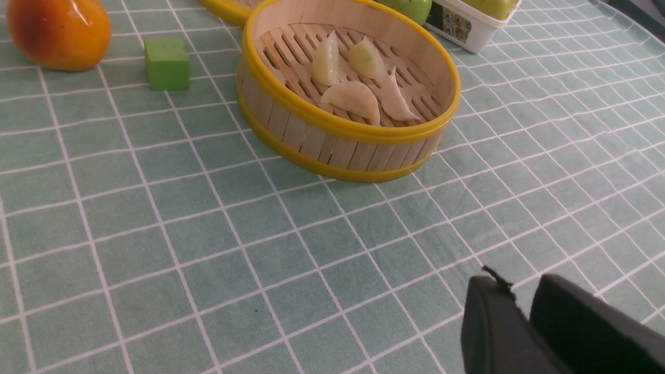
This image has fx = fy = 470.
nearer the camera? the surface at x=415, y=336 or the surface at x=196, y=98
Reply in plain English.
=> In the depth comparison of the surface at x=415, y=336 and the surface at x=196, y=98, the closer one is the surface at x=415, y=336.
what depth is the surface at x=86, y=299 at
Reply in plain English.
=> The camera is separated from the surface at x=86, y=299 by 29.2 cm.
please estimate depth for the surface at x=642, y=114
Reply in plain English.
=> The surface at x=642, y=114 sits 67.2 cm from the camera.
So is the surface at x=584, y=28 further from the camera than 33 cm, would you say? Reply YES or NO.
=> YES
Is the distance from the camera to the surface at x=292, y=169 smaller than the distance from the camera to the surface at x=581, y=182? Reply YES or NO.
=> YES
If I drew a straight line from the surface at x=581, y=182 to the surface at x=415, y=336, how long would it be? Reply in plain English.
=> From the surface at x=581, y=182 to the surface at x=415, y=336 it is 30.6 cm.
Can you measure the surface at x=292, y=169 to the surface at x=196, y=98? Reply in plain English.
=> The real-world distance between the surface at x=292, y=169 and the surface at x=196, y=98 is approximately 11.1 cm.
